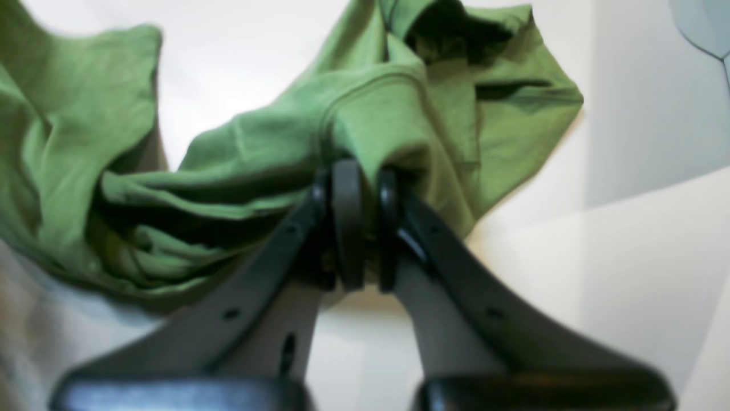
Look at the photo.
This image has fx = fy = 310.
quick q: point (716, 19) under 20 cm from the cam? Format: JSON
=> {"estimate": false}
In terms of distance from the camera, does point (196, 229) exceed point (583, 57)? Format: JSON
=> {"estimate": false}
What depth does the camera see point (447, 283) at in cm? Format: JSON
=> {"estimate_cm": 6.5}
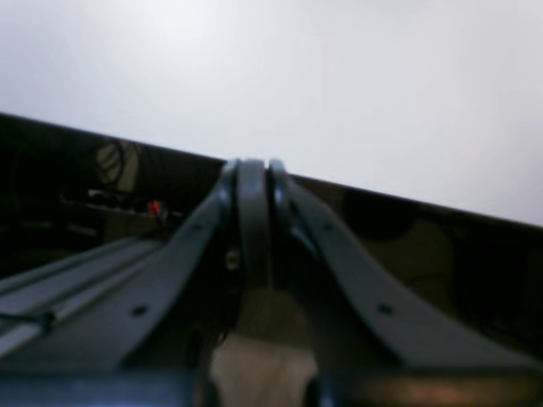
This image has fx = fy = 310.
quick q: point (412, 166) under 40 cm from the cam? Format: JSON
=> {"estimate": true}
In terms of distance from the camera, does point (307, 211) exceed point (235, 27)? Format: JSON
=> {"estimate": false}
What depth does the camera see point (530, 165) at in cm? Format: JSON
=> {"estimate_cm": 19.0}
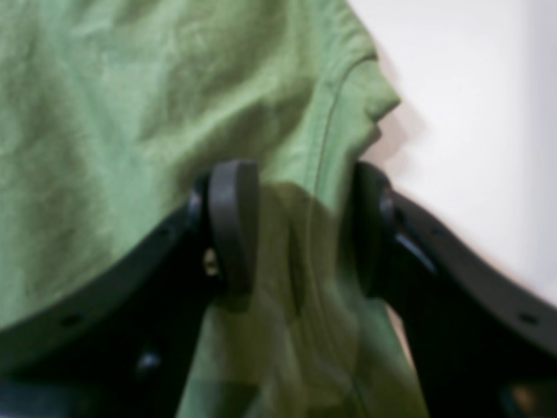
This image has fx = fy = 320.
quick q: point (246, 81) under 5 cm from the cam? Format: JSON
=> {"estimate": false}
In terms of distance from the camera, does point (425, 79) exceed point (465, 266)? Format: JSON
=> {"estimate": true}
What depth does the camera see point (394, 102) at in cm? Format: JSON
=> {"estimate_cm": 10.7}
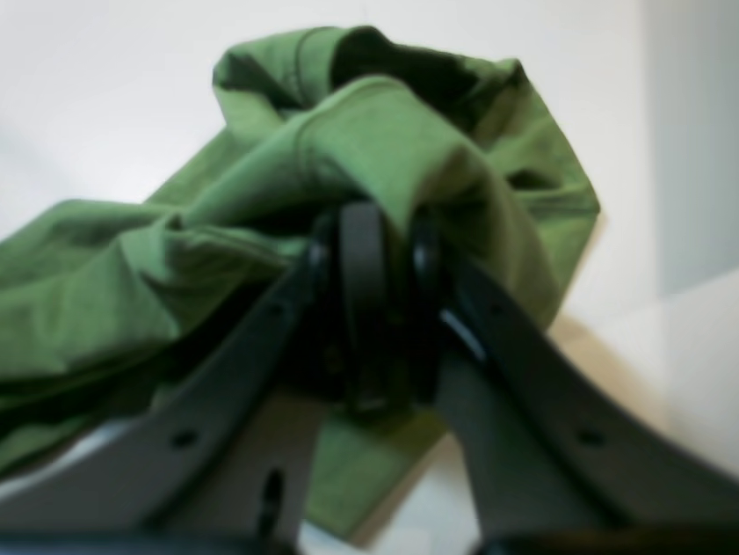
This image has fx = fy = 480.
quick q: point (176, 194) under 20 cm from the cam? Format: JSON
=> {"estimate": false}
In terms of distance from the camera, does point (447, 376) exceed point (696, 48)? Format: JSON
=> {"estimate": false}
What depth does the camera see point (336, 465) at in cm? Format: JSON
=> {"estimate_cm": 20.4}
